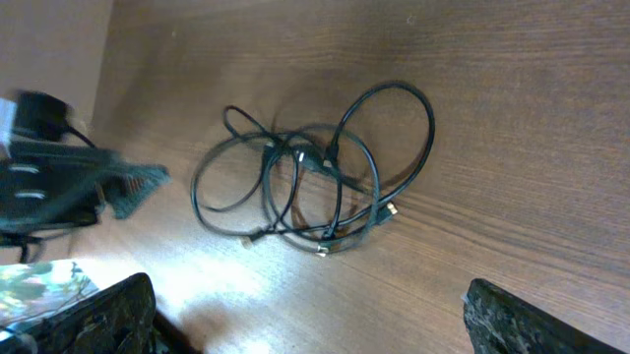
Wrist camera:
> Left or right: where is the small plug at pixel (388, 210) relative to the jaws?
I'm going with right.
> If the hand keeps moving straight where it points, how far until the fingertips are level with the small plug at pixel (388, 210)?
About 23.4 cm, forward only.
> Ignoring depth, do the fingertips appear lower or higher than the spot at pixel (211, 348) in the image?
In the image, the fingertips appear higher than the spot at pixel (211, 348).
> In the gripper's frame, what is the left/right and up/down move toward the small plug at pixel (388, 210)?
It's 8.2 cm right and 11.0 cm down in the gripper's frame.
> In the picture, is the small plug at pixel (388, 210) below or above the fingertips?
In the picture, the small plug at pixel (388, 210) is above the fingertips.
